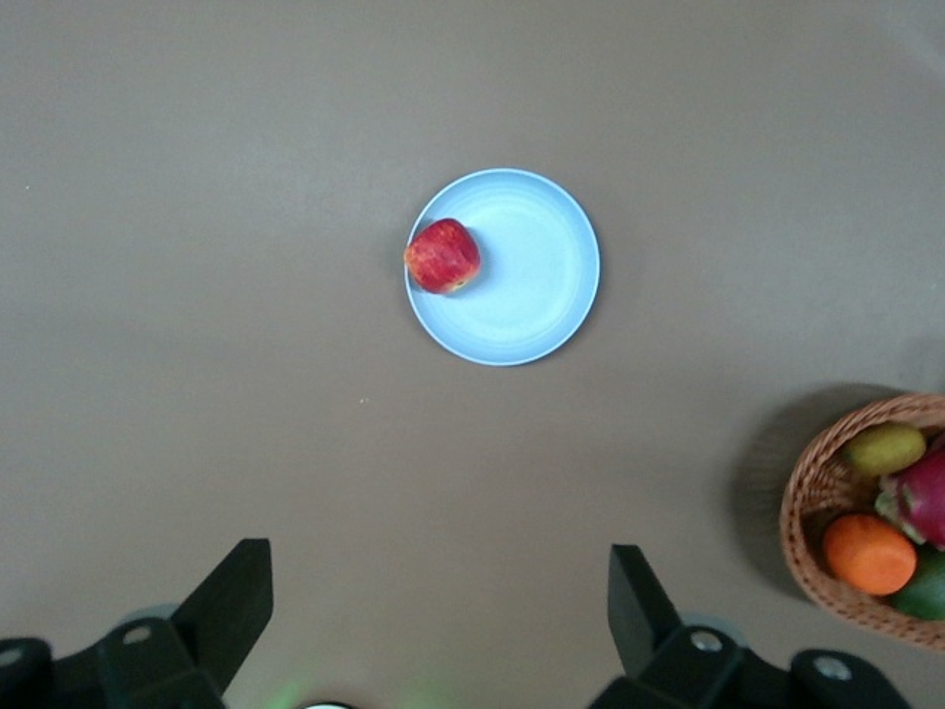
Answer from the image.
Q1. how far is the apple in front of gripper along the direction its pointing
(A) 393 mm
(B) 82 mm
(C) 38 mm
(D) 180 mm
A1. (A) 393 mm

